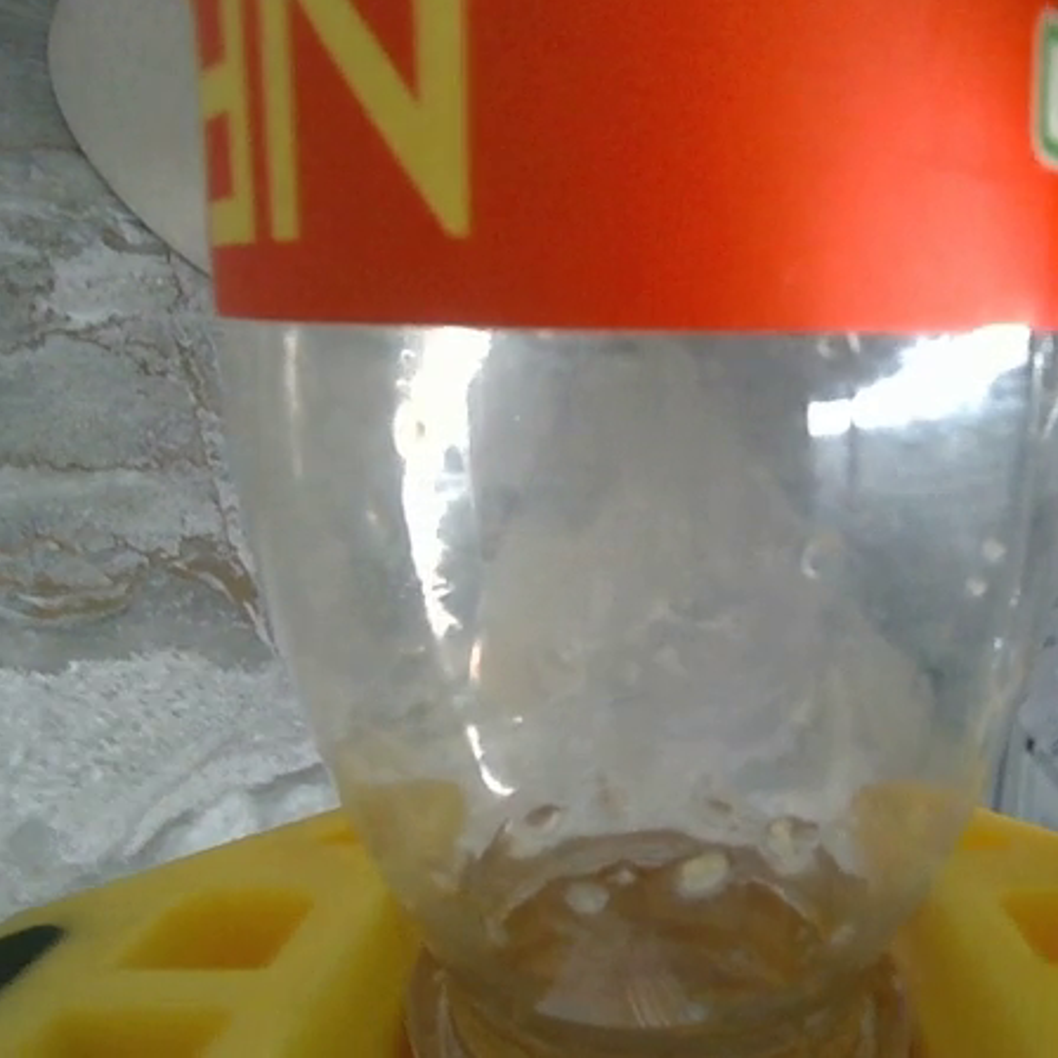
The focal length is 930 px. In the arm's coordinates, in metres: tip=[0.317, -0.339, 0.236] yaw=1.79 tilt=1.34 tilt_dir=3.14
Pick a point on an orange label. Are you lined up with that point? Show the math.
Orange label: pixel (657, 116)
Where the gripper would land if lowered vertically: below the image
Error right in the image ≈ -0.048 m
Error up in the image ≈ 0.006 m
Image right, in the arm's axes = (cos(yaw), sin(yaw)) = (cos(1.79), sin(1.79)) = (-0.217, 0.976)
Image up, in the arm's axes = (-sin(yaw), cos(yaw)) = (-0.976, -0.217)
Move = error right × image right + error up × image up = -0.048 × (-0.217, 0.976) + 0.006 × (-0.976, -0.217) = (0.005, -0.048) m
New position = tip + move = (0.317, -0.339) + (0.005, -0.048) = (0.322, -0.387) m
Distance to move = √(0.005² + (-0.048)²) = 0.048 m
Lined up (within 0.02 m)? 0.048 ≥ 0.02, so no
